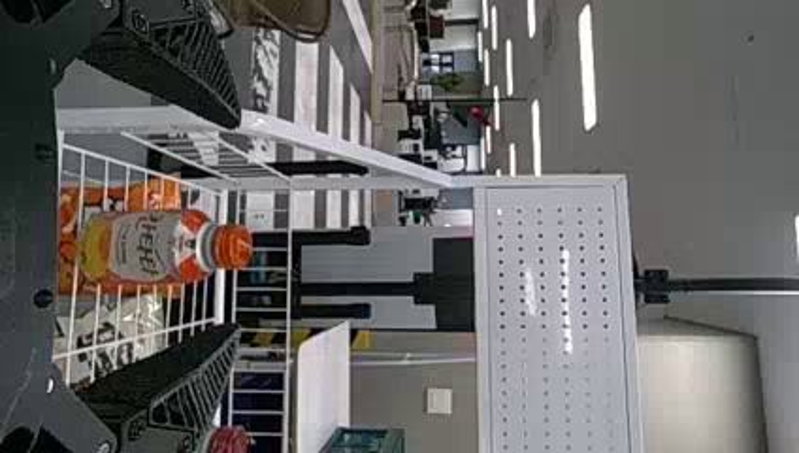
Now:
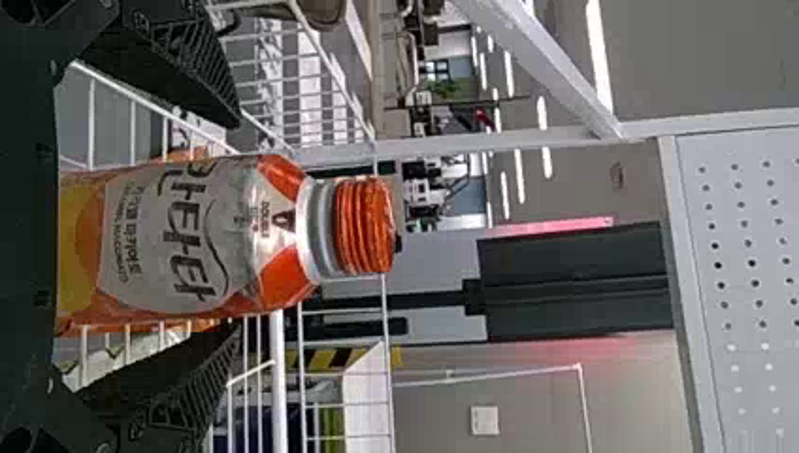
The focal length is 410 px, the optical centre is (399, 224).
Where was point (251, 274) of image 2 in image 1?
[174, 266]
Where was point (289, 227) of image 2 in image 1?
[192, 247]
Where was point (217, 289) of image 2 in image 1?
[159, 271]
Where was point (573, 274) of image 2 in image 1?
hidden
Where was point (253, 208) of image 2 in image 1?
[176, 238]
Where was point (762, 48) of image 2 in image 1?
[719, 77]
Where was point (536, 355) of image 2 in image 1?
hidden
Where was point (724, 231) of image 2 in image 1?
[508, 253]
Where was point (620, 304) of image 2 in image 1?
hidden
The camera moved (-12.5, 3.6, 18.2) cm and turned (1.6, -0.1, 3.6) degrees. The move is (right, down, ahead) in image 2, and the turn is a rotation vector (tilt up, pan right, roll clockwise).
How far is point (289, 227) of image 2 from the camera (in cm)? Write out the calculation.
Same point in image 1: (192, 247)
Lens distortion: small
Corrected for the turn = (192, 247) rotated by (-1.6, 0.1, -3.6) degrees = (195, 271)
Parallax in x = 195 - 289 = -94 px
Pixels from centre = 195 - 399 = -204 px
Depth = (focal length * move right - pixels from centre * move ahead) / parallax = (410 * (-12.5) - (-204) * 18.2) / (-94) = (-5125 - (-3712.8)) / (-94) = -1412.2 / (-94) = 15.0 cm
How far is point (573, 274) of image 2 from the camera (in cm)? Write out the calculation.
Same point in image 1: hidden, so can't triangulate
Depth ~ 125.6 cm
